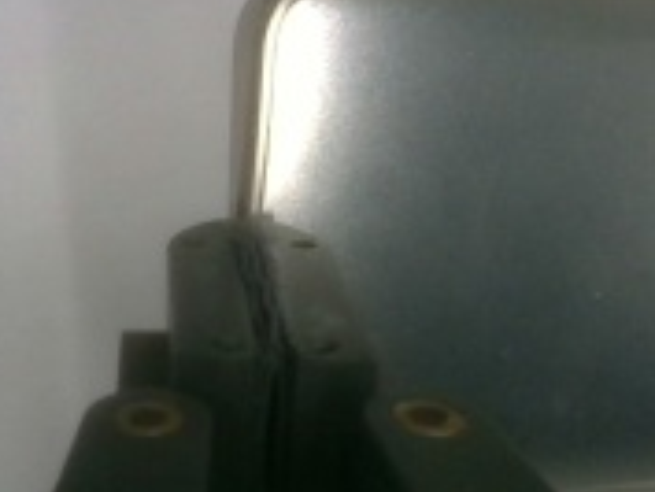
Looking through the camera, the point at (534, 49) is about 128 millimetres away.
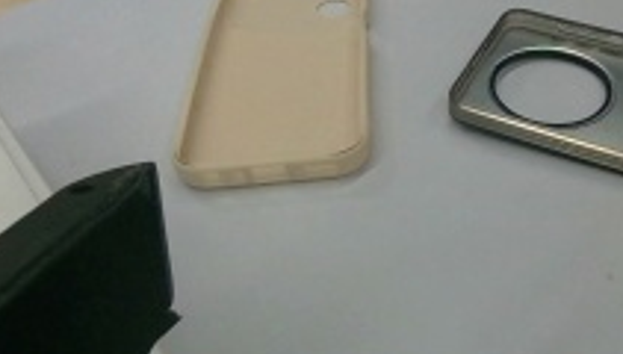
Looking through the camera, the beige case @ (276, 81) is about 309 millimetres away.
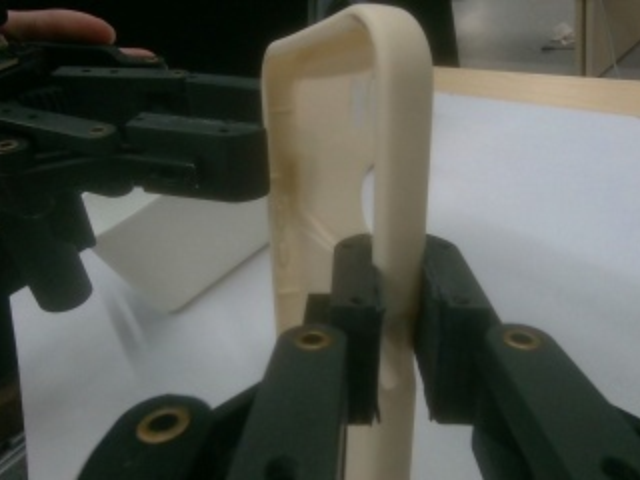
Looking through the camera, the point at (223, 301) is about 354 millimetres away.
